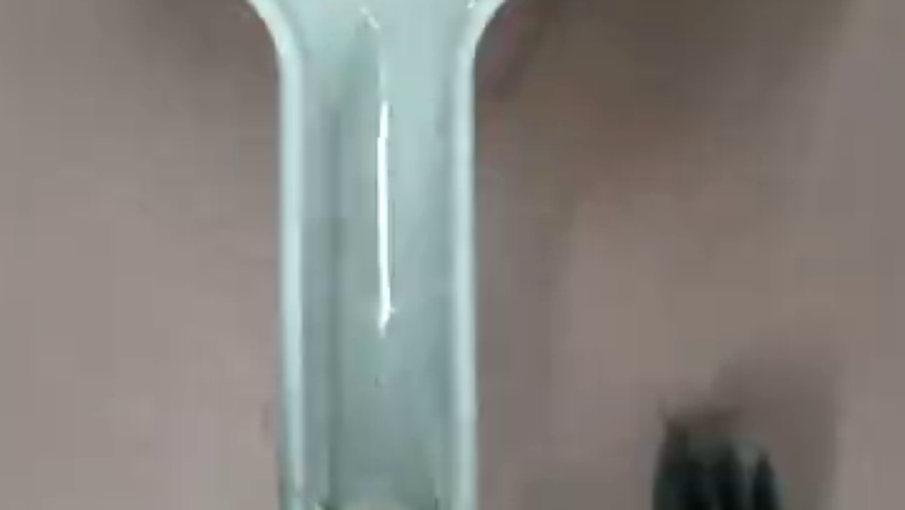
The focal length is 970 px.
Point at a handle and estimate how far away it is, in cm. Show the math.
Pixel: (376, 63)
Edge pixels: (286, 418), (473, 418)
Size in the image = 473 - 286 = 187 px
Physical size ≈ 2.8 cm
Distance = focal length × physical size / size in the image = 970 × 2.8 / 187 = 14.5 cm
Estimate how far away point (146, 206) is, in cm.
29.8
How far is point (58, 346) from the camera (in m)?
0.310
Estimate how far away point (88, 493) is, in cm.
32.1
